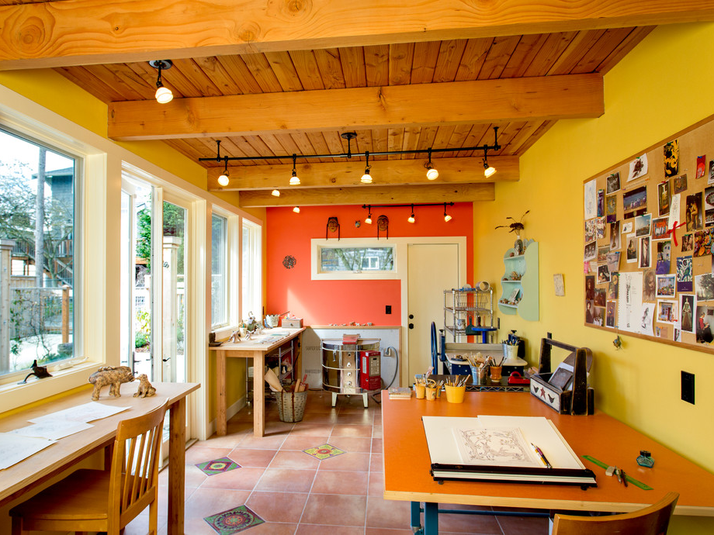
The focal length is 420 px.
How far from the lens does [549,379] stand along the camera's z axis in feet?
8.26

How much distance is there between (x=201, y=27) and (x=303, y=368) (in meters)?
4.71

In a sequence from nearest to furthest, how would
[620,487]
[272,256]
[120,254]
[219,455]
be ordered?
1. [620,487]
2. [120,254]
3. [219,455]
4. [272,256]

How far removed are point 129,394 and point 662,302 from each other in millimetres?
2661

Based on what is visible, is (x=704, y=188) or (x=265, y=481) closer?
(x=704, y=188)

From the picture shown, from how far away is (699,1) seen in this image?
1420 mm

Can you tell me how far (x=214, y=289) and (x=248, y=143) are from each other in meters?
1.82

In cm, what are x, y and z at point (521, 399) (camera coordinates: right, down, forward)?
(97, 78, 247)

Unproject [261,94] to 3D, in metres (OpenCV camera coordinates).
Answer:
(-0.58, -1.05, 2.54)

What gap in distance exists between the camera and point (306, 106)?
250cm

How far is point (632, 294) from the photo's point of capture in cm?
199

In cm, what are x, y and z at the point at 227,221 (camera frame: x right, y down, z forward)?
(-151, -54, 488)

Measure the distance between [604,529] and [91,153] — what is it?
304 cm

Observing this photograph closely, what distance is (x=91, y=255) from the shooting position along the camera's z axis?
2.56 m

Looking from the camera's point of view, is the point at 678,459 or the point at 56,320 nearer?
the point at 678,459

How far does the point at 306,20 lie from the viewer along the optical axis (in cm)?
159

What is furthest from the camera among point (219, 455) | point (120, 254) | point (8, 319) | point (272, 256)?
point (272, 256)

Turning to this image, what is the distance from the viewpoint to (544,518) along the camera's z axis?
104 inches

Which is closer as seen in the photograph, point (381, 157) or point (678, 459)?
point (678, 459)

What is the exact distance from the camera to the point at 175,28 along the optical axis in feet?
5.46

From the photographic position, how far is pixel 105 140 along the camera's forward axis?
2591 mm

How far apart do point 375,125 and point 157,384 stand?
2.03 metres

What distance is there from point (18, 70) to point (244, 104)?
1.08 m
